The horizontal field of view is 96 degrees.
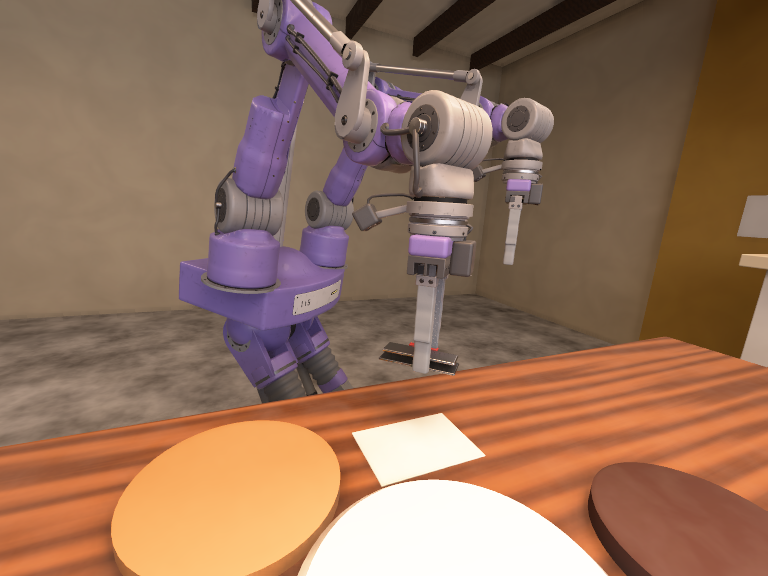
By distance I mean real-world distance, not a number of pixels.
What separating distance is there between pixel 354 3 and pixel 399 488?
371.3 centimetres

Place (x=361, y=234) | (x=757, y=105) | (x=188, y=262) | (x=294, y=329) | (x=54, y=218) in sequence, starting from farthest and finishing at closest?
(x=361, y=234), (x=54, y=218), (x=757, y=105), (x=294, y=329), (x=188, y=262)

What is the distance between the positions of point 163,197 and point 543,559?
349.7 centimetres

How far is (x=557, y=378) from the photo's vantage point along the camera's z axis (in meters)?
0.606

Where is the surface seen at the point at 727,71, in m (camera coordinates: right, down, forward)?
(2.117, -1.334, 2.151)

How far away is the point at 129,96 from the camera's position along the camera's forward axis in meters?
2.729

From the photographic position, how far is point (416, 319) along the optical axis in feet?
1.210

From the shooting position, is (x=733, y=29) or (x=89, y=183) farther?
(x=89, y=183)

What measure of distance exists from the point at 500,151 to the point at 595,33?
4.332 feet

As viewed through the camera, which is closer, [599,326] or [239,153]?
[239,153]

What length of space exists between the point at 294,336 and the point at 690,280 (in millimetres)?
2693

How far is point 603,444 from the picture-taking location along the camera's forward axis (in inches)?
17.02

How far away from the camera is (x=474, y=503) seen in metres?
0.315

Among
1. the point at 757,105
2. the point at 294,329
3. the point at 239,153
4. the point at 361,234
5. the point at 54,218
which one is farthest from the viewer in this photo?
the point at 361,234

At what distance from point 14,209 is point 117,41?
1475mm

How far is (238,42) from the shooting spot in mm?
2942

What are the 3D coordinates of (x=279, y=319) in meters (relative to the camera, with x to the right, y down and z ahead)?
(-0.244, 0.073, 0.814)

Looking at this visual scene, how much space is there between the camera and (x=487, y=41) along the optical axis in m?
3.468

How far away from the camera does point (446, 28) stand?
9.674 feet

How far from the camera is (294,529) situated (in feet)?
0.907

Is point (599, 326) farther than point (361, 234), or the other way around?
point (361, 234)

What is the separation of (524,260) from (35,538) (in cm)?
404.2

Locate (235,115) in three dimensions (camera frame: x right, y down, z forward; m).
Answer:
(-1.298, -1.508, 3.050)
